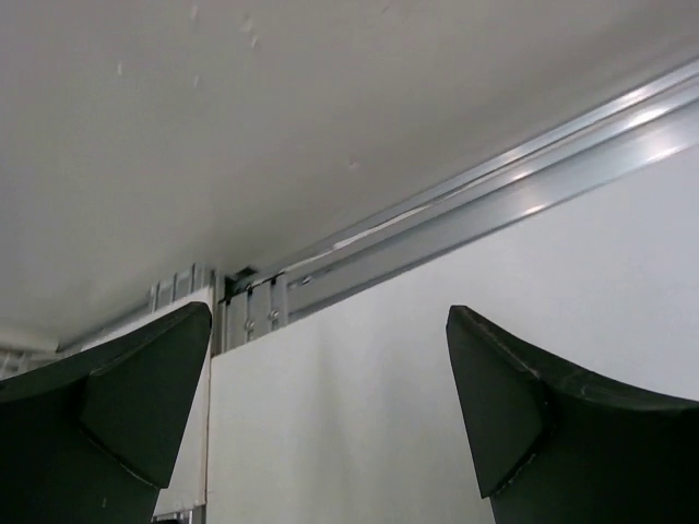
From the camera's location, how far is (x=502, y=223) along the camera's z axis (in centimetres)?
28.3

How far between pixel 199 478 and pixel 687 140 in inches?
15.43

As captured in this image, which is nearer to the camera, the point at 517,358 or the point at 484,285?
the point at 517,358

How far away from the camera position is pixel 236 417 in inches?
13.12

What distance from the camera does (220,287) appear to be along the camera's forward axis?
428mm

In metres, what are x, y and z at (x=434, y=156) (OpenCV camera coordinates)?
(0.072, -0.085, 0.332)

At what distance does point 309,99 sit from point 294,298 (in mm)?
165

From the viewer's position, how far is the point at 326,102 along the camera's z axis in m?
0.281

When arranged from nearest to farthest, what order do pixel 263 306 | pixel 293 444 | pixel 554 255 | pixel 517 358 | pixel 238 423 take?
pixel 517 358, pixel 554 255, pixel 293 444, pixel 238 423, pixel 263 306

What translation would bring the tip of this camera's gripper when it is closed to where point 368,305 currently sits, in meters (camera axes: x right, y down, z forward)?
(0.025, 0.011, 0.154)

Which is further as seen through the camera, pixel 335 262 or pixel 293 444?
pixel 335 262

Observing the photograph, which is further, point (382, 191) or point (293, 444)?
point (382, 191)

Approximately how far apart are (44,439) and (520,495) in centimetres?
9.0

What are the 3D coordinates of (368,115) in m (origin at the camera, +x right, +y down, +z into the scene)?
(0.019, -0.103, 0.293)

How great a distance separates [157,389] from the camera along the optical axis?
111 millimetres

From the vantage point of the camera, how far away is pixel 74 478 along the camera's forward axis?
0.254 feet

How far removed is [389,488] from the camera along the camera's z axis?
0.807 feet

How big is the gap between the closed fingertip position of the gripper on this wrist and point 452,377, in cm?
13.1

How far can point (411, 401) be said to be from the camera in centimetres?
25.8

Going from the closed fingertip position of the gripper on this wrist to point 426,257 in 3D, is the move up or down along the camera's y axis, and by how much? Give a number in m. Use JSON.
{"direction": "up", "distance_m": 0.023}

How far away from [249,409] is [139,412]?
0.792 ft

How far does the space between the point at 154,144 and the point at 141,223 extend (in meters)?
0.098

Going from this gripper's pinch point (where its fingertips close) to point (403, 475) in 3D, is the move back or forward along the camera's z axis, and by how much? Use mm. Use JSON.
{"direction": "forward", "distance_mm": 95}

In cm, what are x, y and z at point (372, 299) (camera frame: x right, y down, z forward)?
(2.2, 2.4, 30.3)

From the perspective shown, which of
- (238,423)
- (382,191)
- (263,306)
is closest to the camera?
(238,423)

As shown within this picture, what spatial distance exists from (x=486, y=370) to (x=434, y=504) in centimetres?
15.8

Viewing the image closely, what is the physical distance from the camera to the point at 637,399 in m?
0.068
